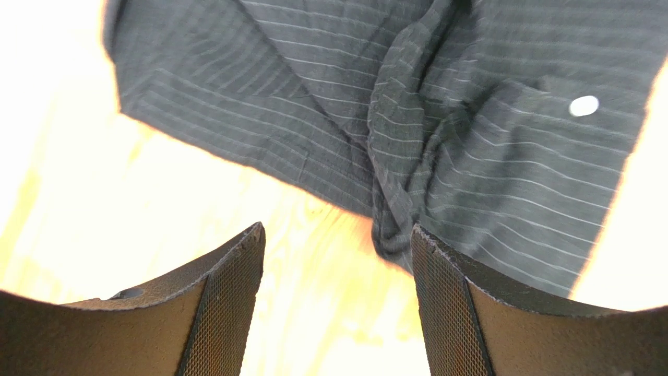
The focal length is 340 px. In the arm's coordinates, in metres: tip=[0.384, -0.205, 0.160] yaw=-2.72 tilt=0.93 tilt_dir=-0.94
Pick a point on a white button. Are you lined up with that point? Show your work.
White button: pixel (584, 105)
Spot straight below the gripper: (380, 219)
Offset right in the picture ≈ 0.133 m
Offset up in the picture ≈ 0.077 m
Picture right, in the arm's axes = (cos(yaw), sin(yaw)) = (cos(-2.72), sin(-2.72)) = (-0.912, -0.409)
Picture up, in the arm's axes = (-sin(yaw), cos(yaw)) = (0.409, -0.912)
Move = offset right × picture right + offset up × picture up = 0.133 × (-0.912, -0.409) + 0.077 × (0.409, -0.912) = (-0.090, -0.125) m
New position = tip + move = (0.384, -0.205) + (-0.090, -0.125) = (0.294, -0.330) m
Distance to move = √((-0.090)² + (-0.125)²) = 0.154 m
Lined up (within 0.02 m)? 0.154 ≥ 0.02, so no
